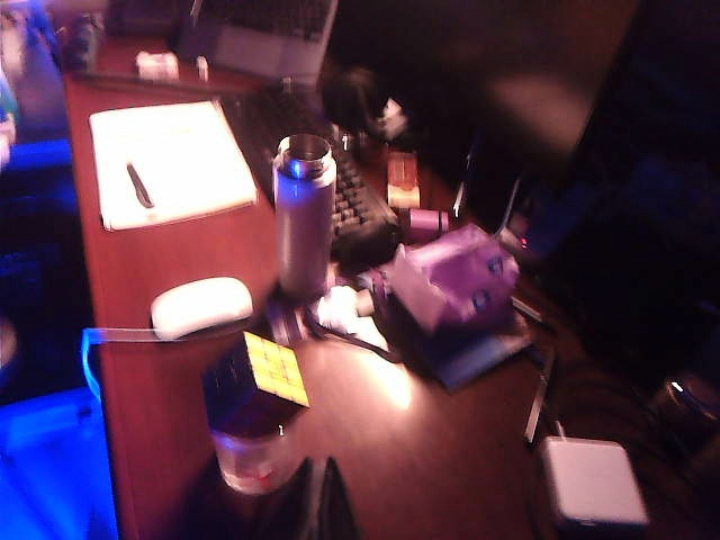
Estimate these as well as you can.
Is the surface at (x=64, y=160) less than 300 centimetres out from the lens?
=> Yes
Checking: how far is the surface at (x=637, y=272) from my camera right now? Roughly is fine.
=> Roughly 74 centimetres
What is the distance between the camera and the surface at (x=324, y=240)? Roughly is fine.
=> Roughly 60 centimetres
What is the distance between the camera and the surface at (x=455, y=404)? Roughly is fine.
=> Roughly 57 centimetres
